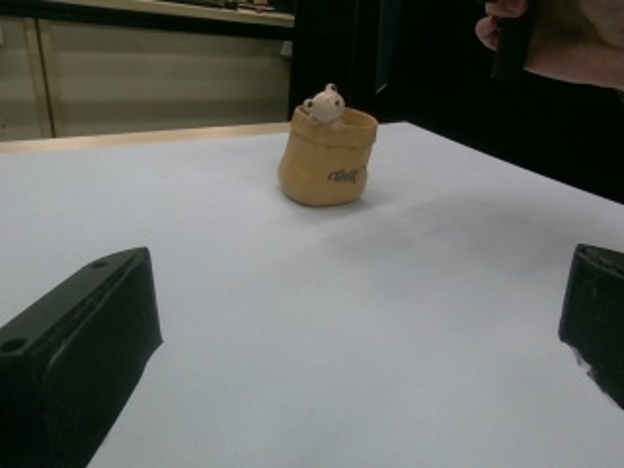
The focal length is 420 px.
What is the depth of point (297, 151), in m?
0.368
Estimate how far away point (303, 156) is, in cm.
36.4
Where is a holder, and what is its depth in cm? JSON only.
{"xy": [326, 158], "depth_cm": 35.8}
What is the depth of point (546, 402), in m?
0.221
